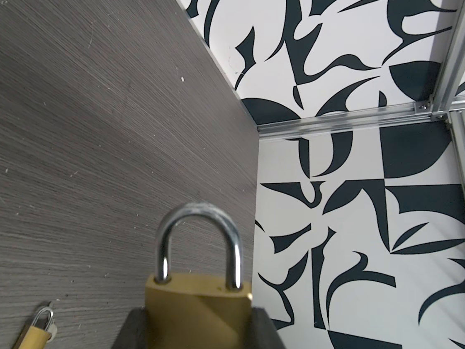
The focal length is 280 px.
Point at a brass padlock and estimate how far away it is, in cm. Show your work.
Position in the image: (197, 306)
Edges: (145, 287), (249, 287)
Size in the image = 249 - 145 = 104 px
True size ≈ 3.4 cm
Distance from the camera = focal length × true size / size in the image = 280 × 3.4 / 104 = 9.2 cm
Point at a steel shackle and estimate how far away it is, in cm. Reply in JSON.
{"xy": [164, 274], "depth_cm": 9.2}
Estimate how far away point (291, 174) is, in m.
0.778
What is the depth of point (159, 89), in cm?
39.5
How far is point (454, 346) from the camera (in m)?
0.516
